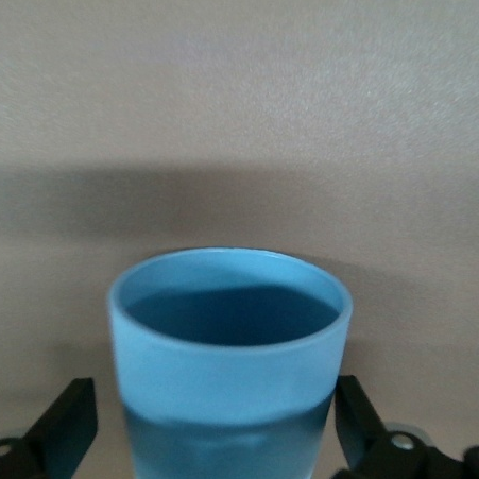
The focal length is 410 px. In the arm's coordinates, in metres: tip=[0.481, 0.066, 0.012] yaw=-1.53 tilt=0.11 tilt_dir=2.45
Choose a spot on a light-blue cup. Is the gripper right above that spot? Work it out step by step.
Light-blue cup: pixel (231, 335)
Going straight down, the gripper lands at: (216, 388)
Gap right in the image ≈ 0.005 m
Gap up in the image ≈ 0.015 m
Image right, in the arm's axes = (cos(yaw), sin(yaw)) = (cos(-1.53), sin(-1.53)) = (0.041, -0.999)
Image up, in the arm's axes = (-sin(yaw), cos(yaw)) = (0.999, 0.041)
Move = gap right × image right + gap up × image up = 0.005 × (0.041, -0.999) + 0.015 × (0.999, 0.041) = (0.015, -0.004) m
Goal = tip + move = (0.481, 0.066) + (0.015, -0.004) = (0.496, 0.062) m
Length of the move = √(0.015² + (-0.004)²) = 0.016 m
Lined up (within 0.02 m)? 0.016 < 0.02, so yes
